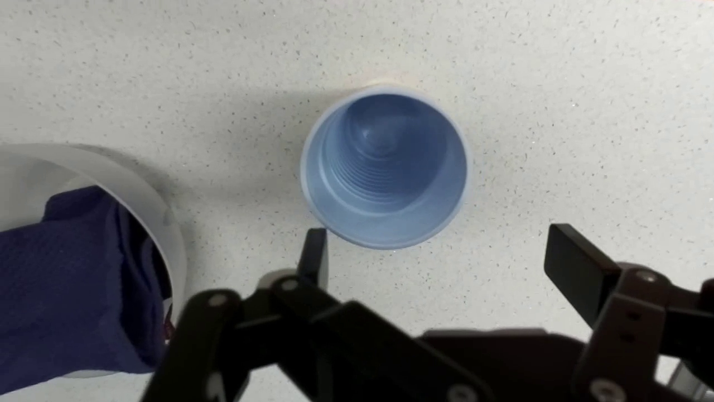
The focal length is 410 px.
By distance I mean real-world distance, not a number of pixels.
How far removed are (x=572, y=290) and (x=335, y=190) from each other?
149 millimetres

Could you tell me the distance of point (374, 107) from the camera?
32.8cm

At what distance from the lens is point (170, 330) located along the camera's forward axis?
318mm

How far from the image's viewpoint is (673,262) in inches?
15.08

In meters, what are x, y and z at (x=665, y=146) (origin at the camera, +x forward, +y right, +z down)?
(0.343, 0.256, -0.046)

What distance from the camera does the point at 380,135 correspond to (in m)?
0.338

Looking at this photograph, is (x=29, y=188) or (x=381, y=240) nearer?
(x=381, y=240)

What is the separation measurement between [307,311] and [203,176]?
0.298 m

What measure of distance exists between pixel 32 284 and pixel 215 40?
0.245m

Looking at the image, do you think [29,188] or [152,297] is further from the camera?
[29,188]

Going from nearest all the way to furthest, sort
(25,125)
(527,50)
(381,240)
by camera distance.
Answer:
(381,240) < (527,50) < (25,125)

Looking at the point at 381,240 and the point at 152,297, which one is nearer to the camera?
the point at 381,240

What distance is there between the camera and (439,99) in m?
0.334

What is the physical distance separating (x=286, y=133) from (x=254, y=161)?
0.040m

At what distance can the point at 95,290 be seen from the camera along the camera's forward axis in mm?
319

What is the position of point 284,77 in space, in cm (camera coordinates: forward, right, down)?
(33.2, -6.1, -10.1)

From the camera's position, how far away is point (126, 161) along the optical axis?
0.366 metres

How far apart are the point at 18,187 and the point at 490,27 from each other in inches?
16.59

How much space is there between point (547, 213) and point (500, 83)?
12.6 cm

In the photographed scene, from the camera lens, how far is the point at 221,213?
1.249 ft

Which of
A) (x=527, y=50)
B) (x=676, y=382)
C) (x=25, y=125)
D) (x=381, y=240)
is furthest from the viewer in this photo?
(x=676, y=382)

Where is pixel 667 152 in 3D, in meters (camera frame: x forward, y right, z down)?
(0.344, 0.259, -0.041)

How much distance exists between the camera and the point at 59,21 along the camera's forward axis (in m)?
0.322
